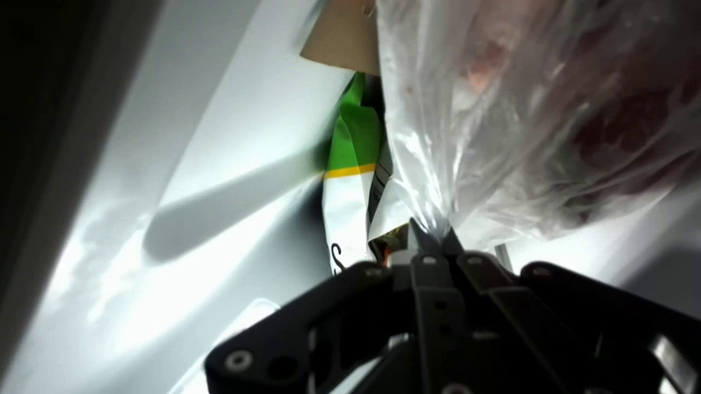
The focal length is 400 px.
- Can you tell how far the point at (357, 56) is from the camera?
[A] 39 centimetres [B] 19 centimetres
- B
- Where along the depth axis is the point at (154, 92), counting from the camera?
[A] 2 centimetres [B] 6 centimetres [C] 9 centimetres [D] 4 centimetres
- C
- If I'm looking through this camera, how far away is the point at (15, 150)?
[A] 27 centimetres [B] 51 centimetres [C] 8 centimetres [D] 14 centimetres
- C
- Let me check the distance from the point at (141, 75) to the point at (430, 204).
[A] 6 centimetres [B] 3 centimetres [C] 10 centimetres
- C
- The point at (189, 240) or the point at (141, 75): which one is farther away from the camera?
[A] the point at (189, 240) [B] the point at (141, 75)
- A
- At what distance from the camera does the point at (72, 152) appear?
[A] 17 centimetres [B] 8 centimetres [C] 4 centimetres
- B
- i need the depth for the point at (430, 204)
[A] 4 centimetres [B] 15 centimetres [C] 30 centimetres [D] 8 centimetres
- B
